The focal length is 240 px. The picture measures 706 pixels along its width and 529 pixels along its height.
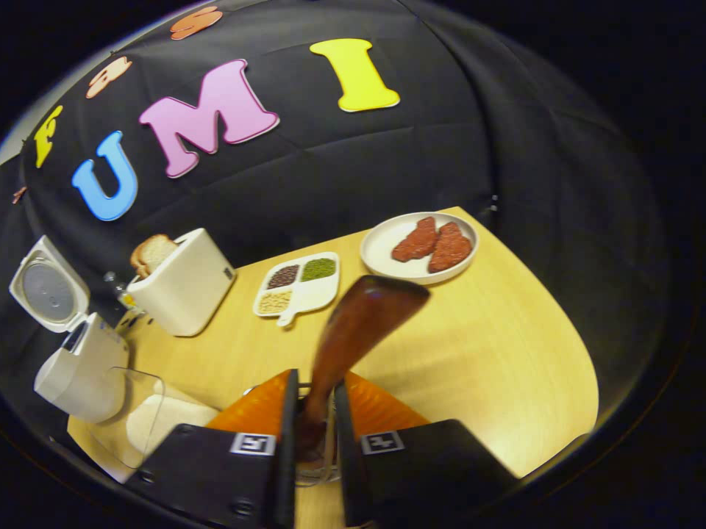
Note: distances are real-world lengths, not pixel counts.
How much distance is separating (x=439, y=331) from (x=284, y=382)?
19.5 cm

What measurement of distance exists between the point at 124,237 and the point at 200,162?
0.448 m

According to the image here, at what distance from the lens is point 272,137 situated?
1.554 ft

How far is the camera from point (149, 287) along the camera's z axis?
11.61 inches

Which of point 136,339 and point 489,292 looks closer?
point 489,292

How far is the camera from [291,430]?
7.0cm

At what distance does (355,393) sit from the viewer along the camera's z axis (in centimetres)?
10.5

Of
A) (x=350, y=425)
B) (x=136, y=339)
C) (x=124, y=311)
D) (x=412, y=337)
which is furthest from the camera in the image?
(x=124, y=311)

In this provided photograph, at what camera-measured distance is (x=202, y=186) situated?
51.0cm

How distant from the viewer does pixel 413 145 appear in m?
0.533

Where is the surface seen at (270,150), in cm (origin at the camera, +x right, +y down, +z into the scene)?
(-19.1, -32.0, 49.3)

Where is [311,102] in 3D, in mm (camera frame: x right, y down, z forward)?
(-77, -442, 434)

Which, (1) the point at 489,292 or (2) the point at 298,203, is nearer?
(1) the point at 489,292

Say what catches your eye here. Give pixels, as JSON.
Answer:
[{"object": "wooden spoon", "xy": [358, 324]}, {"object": "chopstick holder", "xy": [315, 477]}]

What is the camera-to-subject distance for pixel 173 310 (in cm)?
33.5

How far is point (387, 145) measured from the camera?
0.527 m

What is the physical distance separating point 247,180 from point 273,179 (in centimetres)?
7.0

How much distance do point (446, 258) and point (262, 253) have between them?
519mm
